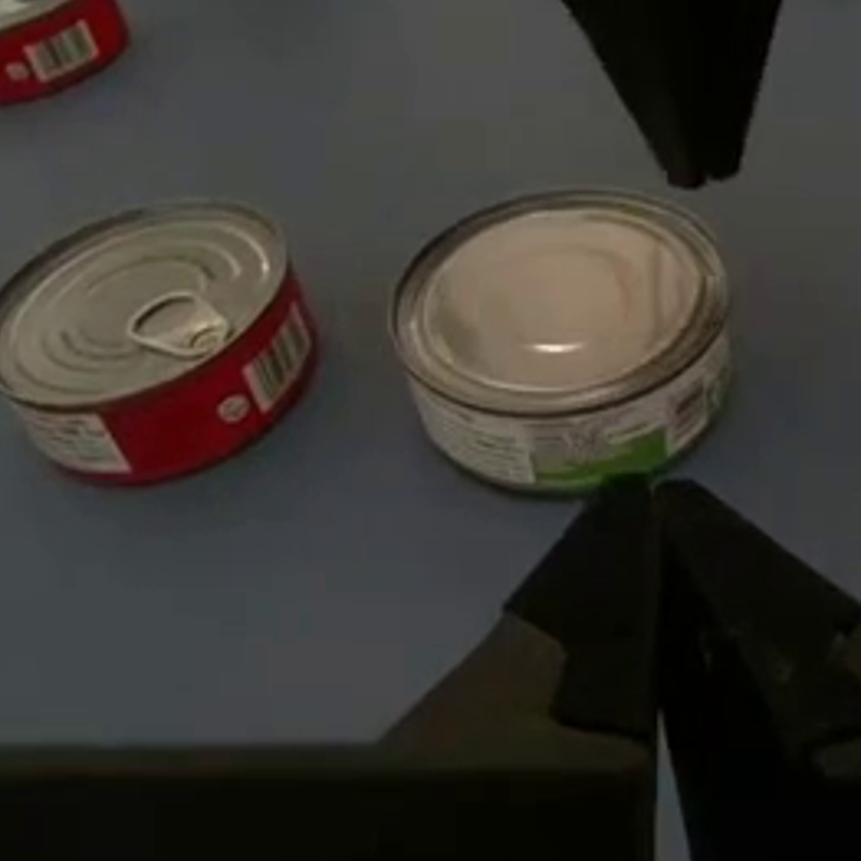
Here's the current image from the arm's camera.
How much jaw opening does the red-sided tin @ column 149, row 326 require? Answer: Around 7.9 centimeters across.
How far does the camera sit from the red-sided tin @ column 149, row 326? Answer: The camera is 29.1 centimeters from the red-sided tin @ column 149, row 326.
